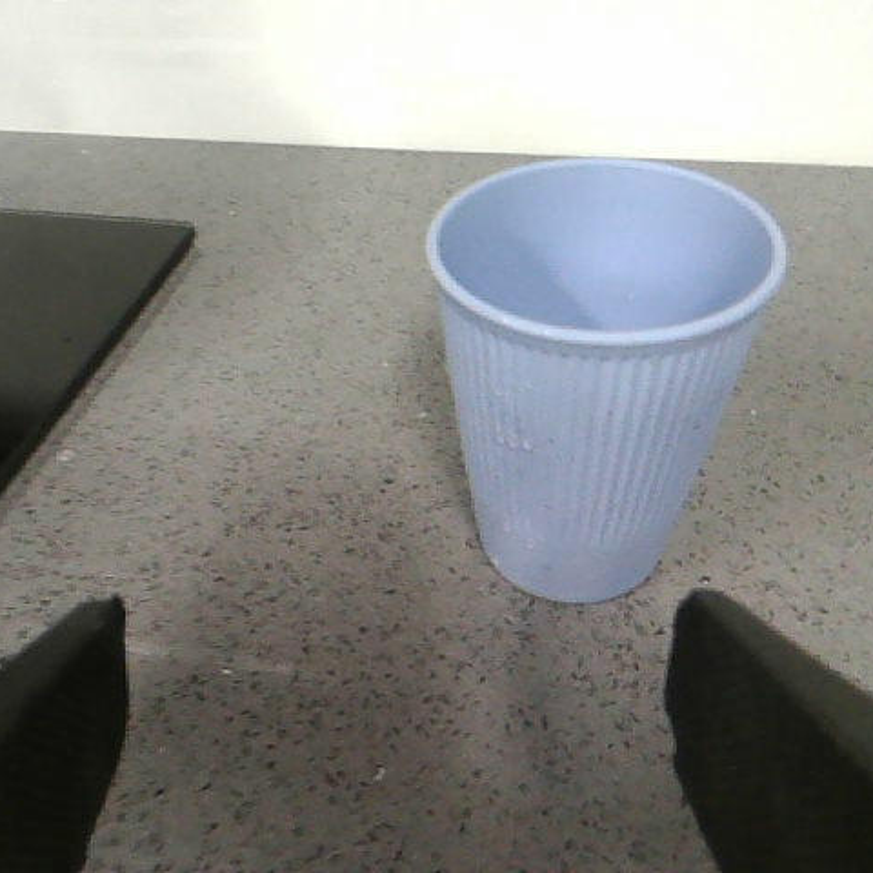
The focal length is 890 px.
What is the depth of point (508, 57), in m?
0.46
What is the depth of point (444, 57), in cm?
47.0
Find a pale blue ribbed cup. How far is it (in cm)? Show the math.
Location: (610, 286)
Edge pixels: (482, 539), (646, 162)
Apparent span = √((646 − 482)² + (539 − 162)²) = 411 px
Actual span ≈ 11.3 cm
Distance = focal length × actual span ÷ apparent span = 890 × 11.3 ÷ 411 = 24.5 cm
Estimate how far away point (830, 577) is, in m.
0.26
